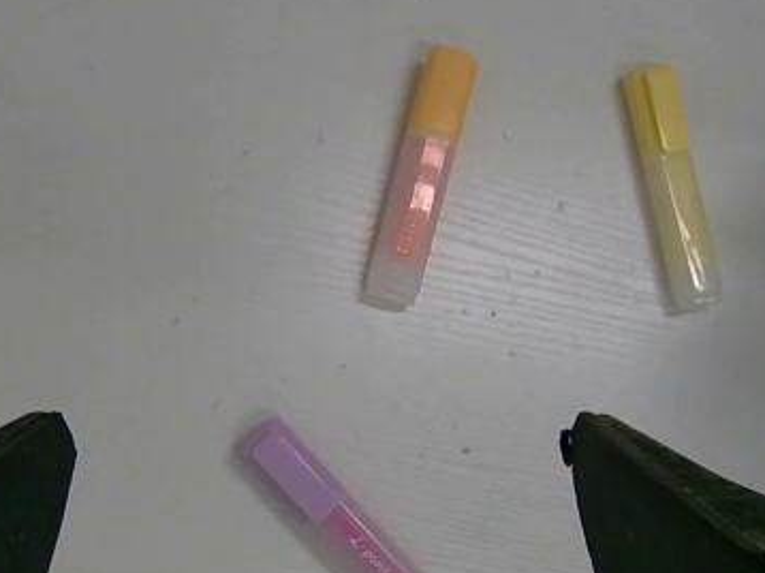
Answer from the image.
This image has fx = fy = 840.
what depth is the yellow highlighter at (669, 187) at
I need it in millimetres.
388 mm.
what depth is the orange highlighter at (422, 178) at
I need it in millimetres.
365 mm.
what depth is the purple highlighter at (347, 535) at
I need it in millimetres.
342 mm.
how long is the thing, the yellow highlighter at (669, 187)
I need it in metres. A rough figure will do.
0.12 m.
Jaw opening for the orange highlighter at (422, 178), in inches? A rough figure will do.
1 in.
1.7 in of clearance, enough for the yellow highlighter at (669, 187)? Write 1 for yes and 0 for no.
1
